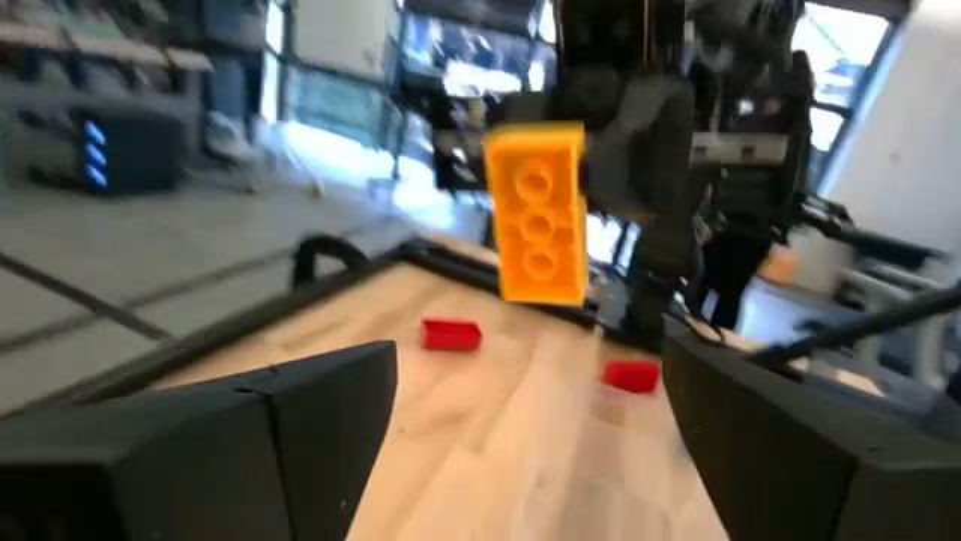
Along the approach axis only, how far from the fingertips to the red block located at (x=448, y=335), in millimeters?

I'd say 381 millimeters.

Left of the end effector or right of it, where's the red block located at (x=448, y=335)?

I'd say left.

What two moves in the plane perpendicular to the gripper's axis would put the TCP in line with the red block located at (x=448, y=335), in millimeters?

To center the red block located at (x=448, y=335) on the tool axis, the gripper moves 52 millimeters left and 188 millimeters down.

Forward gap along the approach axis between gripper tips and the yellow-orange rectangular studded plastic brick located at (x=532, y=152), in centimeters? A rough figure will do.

8 centimeters forward.

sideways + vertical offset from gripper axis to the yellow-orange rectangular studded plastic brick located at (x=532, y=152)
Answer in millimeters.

The gripper should go 6 millimeters right and 37 millimeters up.

